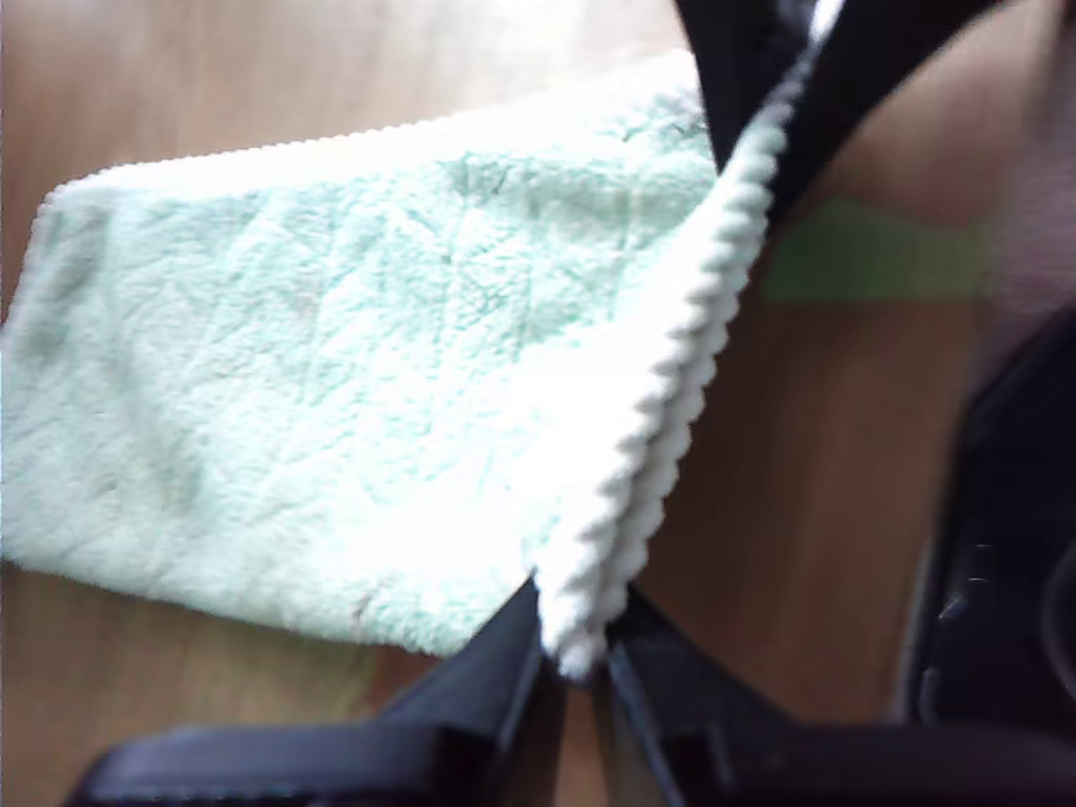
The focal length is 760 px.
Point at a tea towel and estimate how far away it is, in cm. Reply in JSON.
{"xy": [318, 404], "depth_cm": 20.3}
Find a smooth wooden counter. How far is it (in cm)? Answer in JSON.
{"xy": [305, 68], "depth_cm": 24.8}
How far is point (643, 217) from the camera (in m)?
0.163
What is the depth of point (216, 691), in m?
0.216
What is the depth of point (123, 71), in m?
0.307
